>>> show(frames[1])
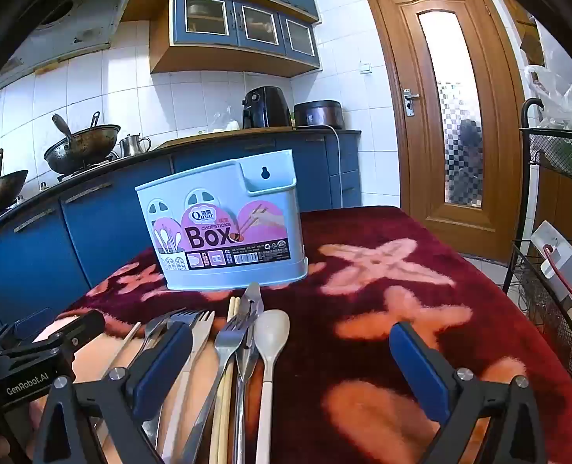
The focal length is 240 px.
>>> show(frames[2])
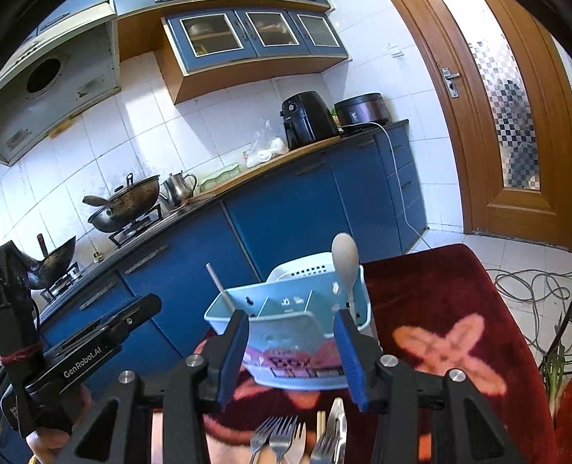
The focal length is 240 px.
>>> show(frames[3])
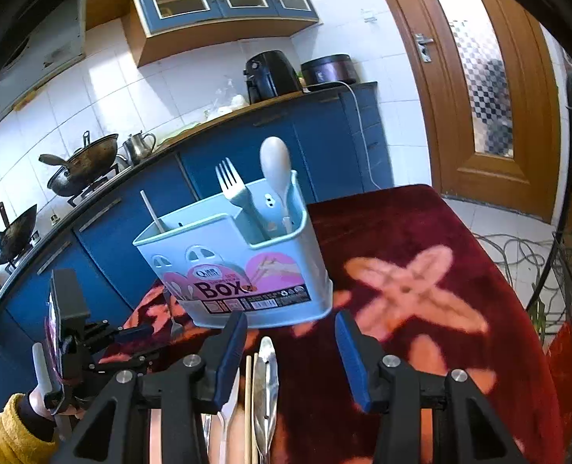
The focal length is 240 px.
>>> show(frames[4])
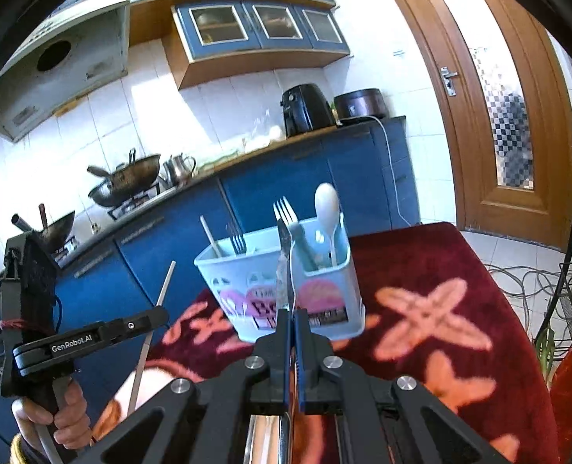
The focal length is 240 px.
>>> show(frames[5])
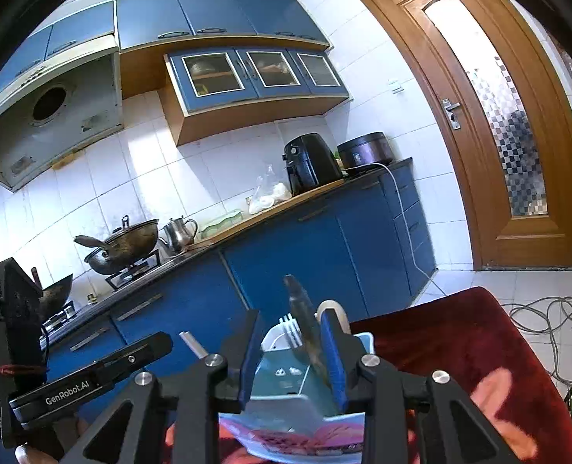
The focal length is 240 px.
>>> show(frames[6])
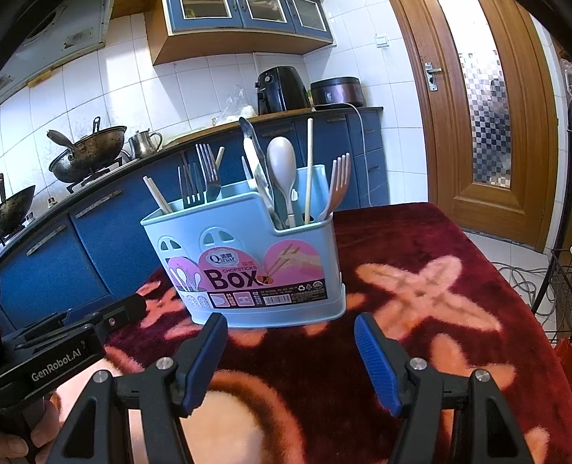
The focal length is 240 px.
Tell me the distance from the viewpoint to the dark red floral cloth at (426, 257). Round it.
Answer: Roughly 27 centimetres.
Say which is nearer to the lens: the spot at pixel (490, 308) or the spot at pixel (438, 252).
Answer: The spot at pixel (490, 308).
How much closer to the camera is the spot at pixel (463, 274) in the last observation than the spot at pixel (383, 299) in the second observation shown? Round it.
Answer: 15 centimetres.
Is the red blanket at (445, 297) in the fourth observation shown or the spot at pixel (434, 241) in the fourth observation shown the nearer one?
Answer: The red blanket at (445, 297) in the fourth observation shown.
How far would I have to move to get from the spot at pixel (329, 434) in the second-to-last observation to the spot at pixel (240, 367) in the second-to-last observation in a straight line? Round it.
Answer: Roughly 16 centimetres.
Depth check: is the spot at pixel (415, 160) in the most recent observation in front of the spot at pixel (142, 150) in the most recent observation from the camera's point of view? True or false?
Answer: False.
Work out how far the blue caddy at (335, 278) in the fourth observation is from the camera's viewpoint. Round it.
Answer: Roughly 24 centimetres.
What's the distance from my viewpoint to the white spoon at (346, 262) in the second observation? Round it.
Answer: Roughly 24 centimetres.
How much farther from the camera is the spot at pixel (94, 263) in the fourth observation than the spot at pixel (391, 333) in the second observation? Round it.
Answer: 24 centimetres.
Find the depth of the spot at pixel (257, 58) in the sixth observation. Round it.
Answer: Roughly 124 centimetres.
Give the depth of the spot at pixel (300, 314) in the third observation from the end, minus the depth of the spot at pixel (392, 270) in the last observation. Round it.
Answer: -15 centimetres.
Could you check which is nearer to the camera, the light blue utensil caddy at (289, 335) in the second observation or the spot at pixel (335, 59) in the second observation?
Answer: The light blue utensil caddy at (289, 335) in the second observation.
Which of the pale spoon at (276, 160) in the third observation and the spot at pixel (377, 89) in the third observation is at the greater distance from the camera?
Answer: The spot at pixel (377, 89) in the third observation.
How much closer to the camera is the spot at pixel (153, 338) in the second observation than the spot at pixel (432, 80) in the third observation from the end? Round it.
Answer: 37 centimetres.
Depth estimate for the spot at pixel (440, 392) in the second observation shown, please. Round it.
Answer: Roughly 6 centimetres.
